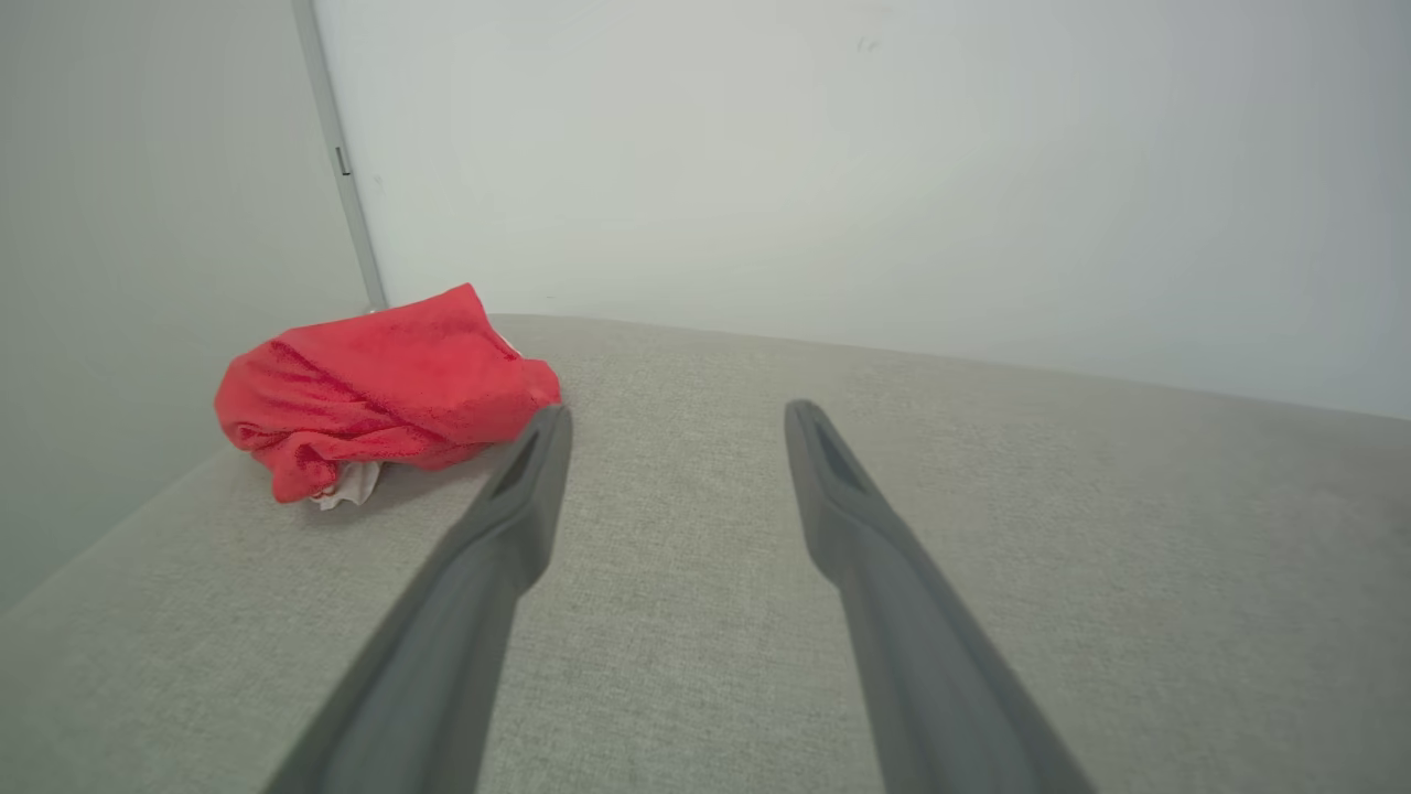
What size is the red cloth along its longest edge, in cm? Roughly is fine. 15
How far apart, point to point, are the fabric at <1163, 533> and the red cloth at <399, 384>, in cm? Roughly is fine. 40
